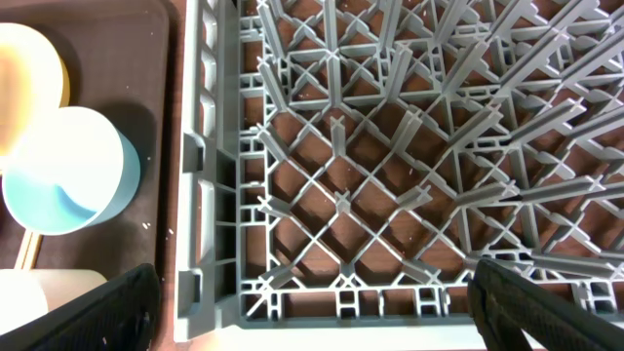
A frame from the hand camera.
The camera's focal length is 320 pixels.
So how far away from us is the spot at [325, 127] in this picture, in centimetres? 31.0 cm
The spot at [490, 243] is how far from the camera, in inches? 10.7 in
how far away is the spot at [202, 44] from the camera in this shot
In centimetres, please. 25.3 cm
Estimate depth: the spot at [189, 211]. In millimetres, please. 212 mm
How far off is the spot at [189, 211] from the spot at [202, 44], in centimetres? 13.5 cm
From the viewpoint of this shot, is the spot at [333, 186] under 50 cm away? Yes
